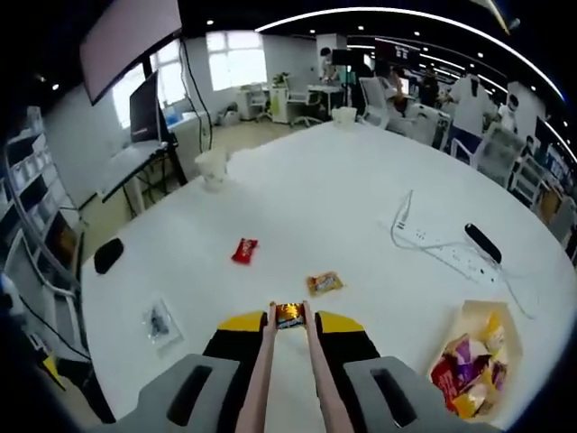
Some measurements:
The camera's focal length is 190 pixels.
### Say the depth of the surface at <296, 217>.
Maybe 34.0 cm.

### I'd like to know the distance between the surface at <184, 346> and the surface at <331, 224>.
Straight line: 29.7 cm.

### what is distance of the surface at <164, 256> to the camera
29.0 cm, roughly.

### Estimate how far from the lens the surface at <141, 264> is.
I'd estimate 27.7 cm.

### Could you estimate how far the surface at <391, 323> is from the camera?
The depth is 19.1 cm.

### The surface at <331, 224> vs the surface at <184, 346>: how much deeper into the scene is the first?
Just about 14.3 cm.

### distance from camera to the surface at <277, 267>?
It's 26.8 cm away.

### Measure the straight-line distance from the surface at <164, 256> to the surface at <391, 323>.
37.6 cm

